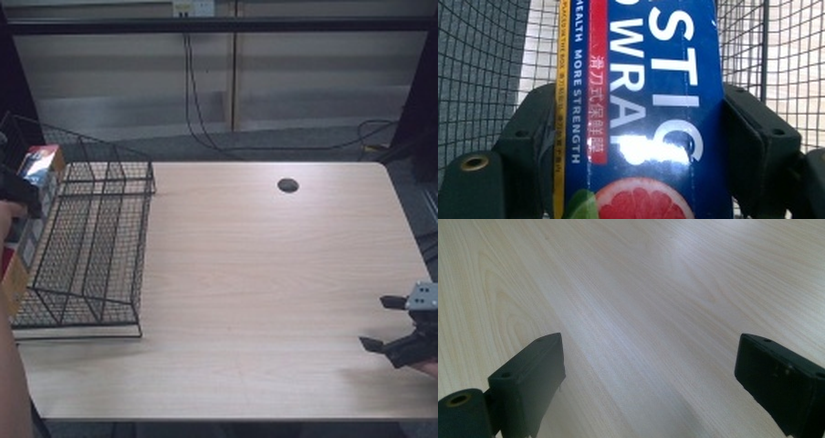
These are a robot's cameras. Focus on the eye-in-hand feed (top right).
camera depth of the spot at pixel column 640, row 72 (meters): 0.09
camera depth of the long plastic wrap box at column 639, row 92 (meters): 0.09
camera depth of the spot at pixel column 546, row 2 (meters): 0.31
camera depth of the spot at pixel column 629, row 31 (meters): 0.09
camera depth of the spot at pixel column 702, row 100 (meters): 0.09
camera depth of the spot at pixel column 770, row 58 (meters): 0.34
